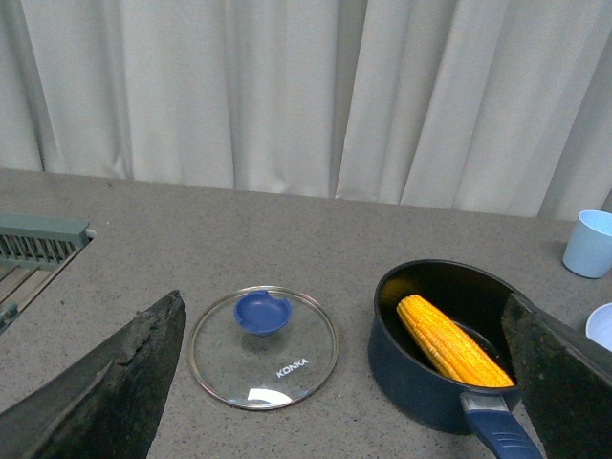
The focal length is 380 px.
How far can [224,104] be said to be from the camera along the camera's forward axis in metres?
0.659

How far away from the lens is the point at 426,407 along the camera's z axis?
349 millimetres

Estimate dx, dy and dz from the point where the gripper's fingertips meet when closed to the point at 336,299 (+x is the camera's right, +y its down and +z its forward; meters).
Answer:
(0.030, 0.067, 0.407)

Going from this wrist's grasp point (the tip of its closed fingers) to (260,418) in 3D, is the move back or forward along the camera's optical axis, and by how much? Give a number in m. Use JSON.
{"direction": "forward", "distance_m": 0.262}

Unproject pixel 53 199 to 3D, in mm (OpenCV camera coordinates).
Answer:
(-455, -65, 681)

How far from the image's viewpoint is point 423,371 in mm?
325

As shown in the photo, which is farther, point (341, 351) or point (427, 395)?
point (341, 351)

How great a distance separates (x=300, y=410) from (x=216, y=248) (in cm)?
29.4

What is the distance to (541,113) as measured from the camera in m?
0.620

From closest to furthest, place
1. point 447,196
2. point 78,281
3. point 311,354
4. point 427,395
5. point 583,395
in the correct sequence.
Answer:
point 583,395, point 427,395, point 311,354, point 78,281, point 447,196

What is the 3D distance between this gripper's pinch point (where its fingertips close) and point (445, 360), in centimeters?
31.3

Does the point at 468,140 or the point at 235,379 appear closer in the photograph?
the point at 235,379

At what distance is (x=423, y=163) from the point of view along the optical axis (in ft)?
2.223

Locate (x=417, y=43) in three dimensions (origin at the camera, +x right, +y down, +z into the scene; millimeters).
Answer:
(173, -298, 588)

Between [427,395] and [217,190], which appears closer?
[427,395]

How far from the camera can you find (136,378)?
0.074 metres

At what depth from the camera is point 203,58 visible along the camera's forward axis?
24.34 inches

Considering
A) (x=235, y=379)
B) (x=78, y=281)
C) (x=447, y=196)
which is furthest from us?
(x=447, y=196)

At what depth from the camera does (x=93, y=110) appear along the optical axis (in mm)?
687

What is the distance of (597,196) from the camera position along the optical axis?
70.6 cm

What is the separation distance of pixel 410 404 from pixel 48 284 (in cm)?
47.3

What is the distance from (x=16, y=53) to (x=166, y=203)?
1.180 ft

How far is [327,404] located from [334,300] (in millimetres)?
152

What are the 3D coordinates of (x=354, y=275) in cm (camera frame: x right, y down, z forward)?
(7.0, 5.8, 55.2)

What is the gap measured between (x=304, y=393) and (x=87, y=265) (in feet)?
1.192

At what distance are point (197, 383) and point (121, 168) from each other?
53.6 cm

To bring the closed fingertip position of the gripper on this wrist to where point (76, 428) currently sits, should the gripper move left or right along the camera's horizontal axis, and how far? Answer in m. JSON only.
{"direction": "left", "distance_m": 0.046}
